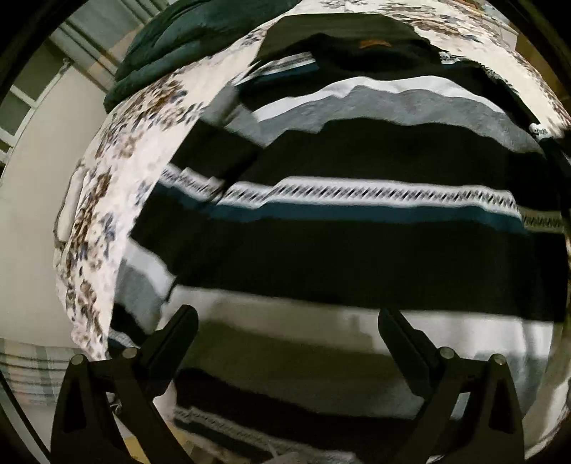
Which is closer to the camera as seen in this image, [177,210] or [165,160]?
[177,210]

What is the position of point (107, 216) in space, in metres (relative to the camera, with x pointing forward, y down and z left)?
(0.326, -0.050, 0.357)

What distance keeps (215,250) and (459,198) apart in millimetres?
221

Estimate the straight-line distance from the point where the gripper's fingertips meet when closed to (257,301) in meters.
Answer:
0.050

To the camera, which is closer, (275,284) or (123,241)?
(275,284)

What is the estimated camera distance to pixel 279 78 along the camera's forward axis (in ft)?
0.794

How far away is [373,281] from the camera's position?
0.145 meters

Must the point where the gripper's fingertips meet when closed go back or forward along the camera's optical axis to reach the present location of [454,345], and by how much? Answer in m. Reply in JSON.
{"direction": "back", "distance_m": 0.025}

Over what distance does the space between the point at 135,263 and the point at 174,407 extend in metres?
0.193

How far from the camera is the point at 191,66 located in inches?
16.75

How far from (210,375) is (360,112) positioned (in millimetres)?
307

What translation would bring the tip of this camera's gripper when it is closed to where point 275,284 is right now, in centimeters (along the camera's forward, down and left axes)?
(4.0, -0.2, 1.0)

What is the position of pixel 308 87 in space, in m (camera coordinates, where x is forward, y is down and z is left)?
(0.229, -0.196, -0.026)

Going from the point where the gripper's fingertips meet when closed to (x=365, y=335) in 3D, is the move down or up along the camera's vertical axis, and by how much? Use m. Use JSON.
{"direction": "down", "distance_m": 0.031}

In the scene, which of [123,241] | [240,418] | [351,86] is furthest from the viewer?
[123,241]

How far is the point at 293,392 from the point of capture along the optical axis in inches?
5.79

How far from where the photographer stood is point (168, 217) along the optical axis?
0.756ft

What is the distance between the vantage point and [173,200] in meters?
0.233

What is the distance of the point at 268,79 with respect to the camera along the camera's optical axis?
245mm

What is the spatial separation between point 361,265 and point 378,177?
7.5 centimetres

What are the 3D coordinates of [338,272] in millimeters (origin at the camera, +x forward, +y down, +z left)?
(156, 22, -37)

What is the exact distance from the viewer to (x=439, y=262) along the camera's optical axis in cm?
12.9

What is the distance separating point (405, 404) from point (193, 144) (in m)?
0.347

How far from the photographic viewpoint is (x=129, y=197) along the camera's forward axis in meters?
0.310

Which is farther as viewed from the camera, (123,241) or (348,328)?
(123,241)

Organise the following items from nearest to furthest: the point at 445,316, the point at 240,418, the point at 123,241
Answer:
the point at 445,316
the point at 240,418
the point at 123,241

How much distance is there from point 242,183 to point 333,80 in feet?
0.592
